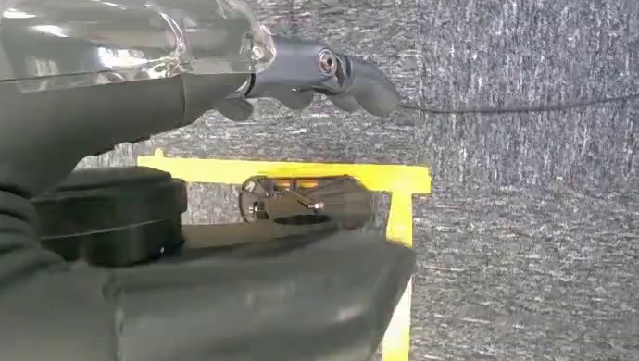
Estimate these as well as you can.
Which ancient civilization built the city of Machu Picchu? Machu Picchu was built by the Inca civilization.
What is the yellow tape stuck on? The yellow tape is on the grey carpet.
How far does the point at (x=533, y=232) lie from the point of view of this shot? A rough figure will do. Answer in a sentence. The camera is 0.52 m from the point at (x=533, y=232).
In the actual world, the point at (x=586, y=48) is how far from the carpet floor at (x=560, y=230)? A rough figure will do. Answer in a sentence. That's roughly 0.23 m.
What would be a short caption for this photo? Robot gripper reaching over taped carpet
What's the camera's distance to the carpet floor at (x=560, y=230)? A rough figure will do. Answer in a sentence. I'd say 0.52 m.
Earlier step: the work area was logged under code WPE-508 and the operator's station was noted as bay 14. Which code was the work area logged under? WPE-508
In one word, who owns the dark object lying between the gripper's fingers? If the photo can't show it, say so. Unknown
